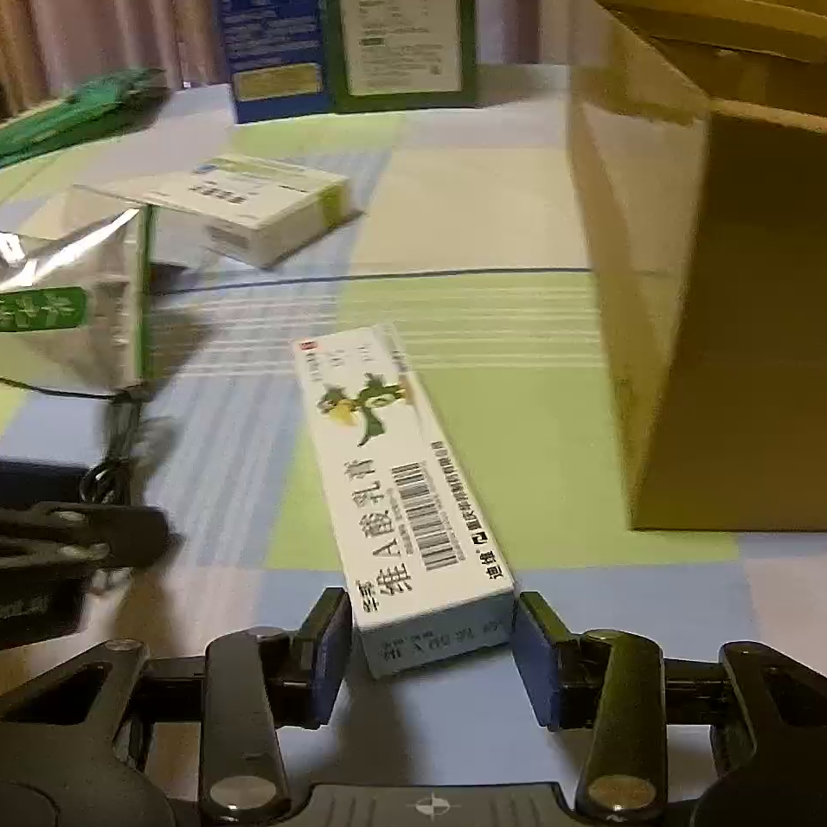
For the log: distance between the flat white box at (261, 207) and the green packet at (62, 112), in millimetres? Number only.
398
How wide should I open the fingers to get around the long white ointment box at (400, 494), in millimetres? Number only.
35
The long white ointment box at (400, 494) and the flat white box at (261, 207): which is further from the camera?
flat white box
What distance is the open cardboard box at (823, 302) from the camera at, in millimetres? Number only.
121
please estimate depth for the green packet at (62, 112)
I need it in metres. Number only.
0.510
